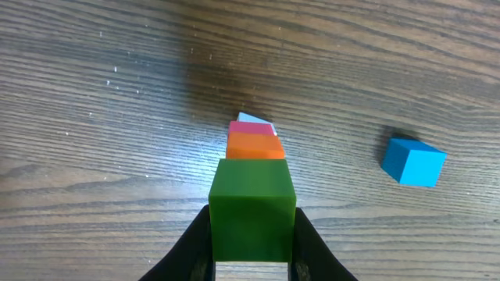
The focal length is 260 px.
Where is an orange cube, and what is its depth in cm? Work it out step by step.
Pixel: (255, 146)
Opposite edges: (227, 145), (281, 146)
Apparent size = sqrt((281 - 227)**2 + (146 - 145)**2) = 54 px
Real size ~ 2.4 cm
Distance from the camera = focal length * real size / apparent size = 260 * 2.4 / 54 = 11.6 cm
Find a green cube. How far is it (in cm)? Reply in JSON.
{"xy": [251, 204], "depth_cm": 7.5}
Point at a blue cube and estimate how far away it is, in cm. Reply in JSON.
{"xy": [413, 162], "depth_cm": 17.2}
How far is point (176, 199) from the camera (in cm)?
20.6
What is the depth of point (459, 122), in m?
0.192
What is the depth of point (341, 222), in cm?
21.7
